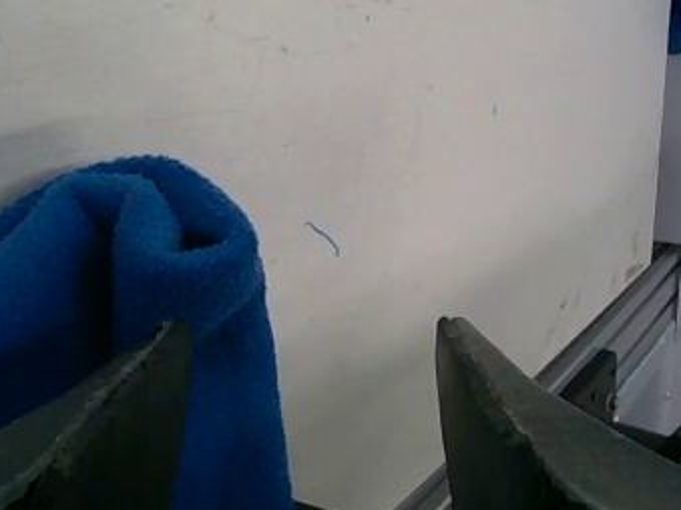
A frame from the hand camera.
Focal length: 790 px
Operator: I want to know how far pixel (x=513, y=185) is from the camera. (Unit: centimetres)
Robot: 39.5 cm
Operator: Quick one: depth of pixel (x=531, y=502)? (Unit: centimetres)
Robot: 7.7 cm
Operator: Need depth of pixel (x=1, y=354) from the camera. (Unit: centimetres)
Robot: 15.8 cm
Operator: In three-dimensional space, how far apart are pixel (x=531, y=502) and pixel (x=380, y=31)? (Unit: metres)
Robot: 0.227 m
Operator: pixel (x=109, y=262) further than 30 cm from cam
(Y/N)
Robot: N
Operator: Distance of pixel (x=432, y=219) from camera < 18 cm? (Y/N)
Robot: N
